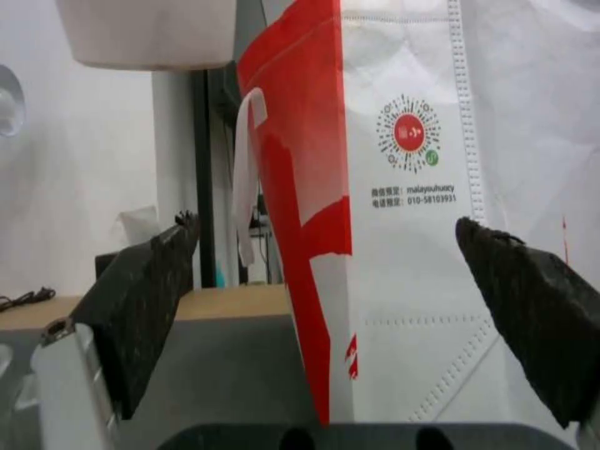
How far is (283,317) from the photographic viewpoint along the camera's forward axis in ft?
1.915

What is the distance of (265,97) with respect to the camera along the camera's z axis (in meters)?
0.282

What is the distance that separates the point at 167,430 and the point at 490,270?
0.313m

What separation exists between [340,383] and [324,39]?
0.198m

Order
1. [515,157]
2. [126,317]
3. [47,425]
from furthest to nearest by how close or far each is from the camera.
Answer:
[515,157] > [126,317] > [47,425]

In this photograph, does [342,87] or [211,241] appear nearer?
[342,87]

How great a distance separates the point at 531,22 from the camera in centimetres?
22.2

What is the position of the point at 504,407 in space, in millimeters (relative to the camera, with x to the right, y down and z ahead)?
(141, 96, 209)

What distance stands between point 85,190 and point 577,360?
107.5 cm

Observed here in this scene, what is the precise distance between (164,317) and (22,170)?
3.676 feet

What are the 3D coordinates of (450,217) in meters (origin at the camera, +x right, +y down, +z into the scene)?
(0.106, -0.003, 0.214)

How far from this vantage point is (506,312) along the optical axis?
0.093 metres

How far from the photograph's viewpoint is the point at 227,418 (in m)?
0.312

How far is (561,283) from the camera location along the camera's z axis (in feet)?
0.256

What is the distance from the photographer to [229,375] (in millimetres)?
392

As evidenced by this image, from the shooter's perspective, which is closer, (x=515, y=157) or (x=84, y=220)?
(x=515, y=157)

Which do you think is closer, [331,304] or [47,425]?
[47,425]

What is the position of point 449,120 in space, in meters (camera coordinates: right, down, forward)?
(0.110, -0.057, 0.224)

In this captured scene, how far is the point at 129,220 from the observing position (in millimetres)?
770

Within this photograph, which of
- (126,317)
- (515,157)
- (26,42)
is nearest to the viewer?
(126,317)

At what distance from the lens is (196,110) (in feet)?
3.263

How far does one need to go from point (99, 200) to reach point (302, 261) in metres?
0.870

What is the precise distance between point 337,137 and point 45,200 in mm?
1023
